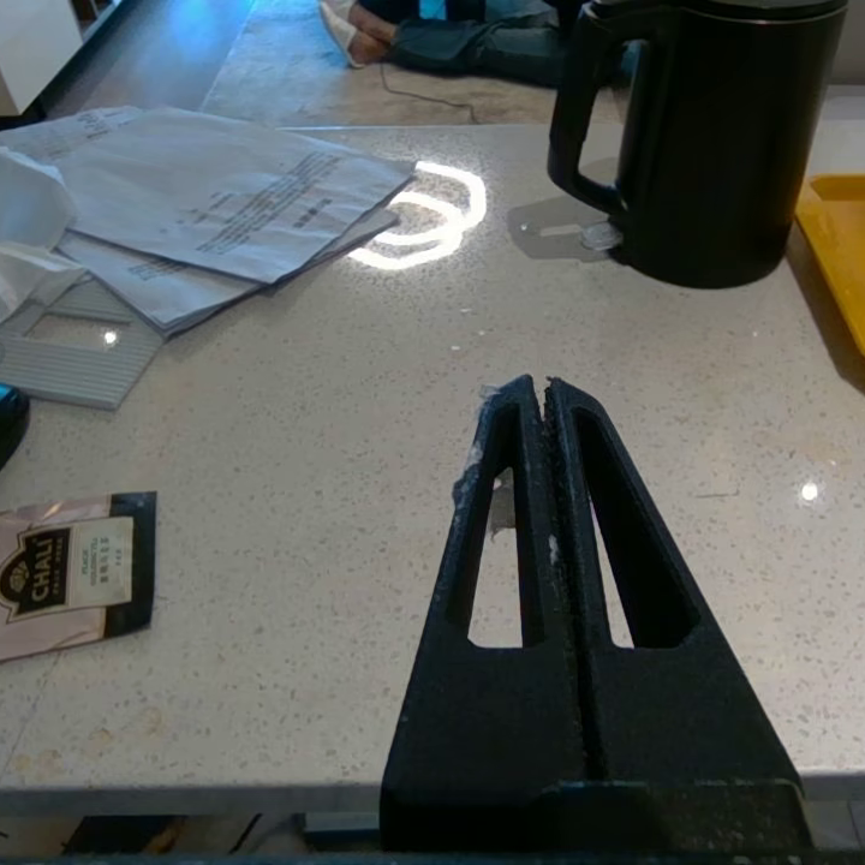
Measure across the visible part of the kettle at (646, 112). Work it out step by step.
Physical size: about 16.9 cm
Endpoints: (558, 90), (807, 154)
Apparent size = sqrt((807 - 558)^2 + (154 - 90)^2) = 257 px
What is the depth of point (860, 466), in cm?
44.5
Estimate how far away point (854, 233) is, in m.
0.601
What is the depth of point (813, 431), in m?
0.464
